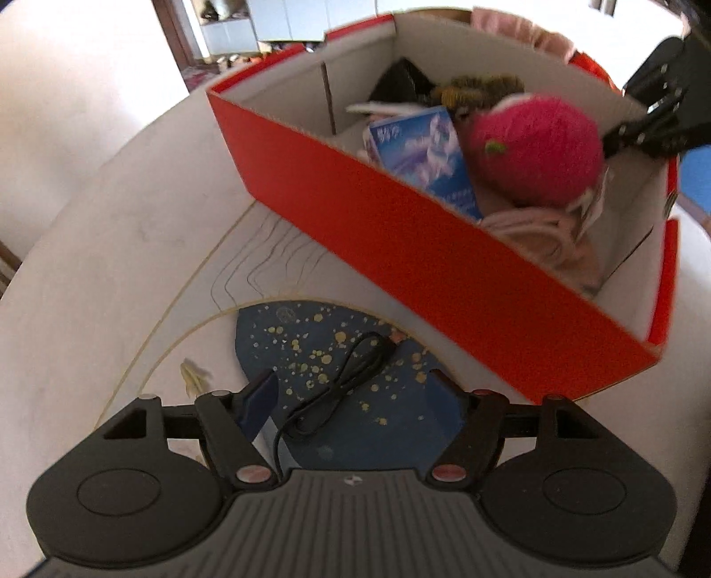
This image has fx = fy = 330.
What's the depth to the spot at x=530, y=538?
~3.7 centimetres.
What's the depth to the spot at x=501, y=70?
~21.8 centimetres.
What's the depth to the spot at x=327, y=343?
~19.8 centimetres.
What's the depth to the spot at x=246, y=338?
~20.3 centimetres.
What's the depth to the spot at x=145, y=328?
~21.3 centimetres.
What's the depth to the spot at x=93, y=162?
~76.6 centimetres.
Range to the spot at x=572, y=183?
~15.4 centimetres.
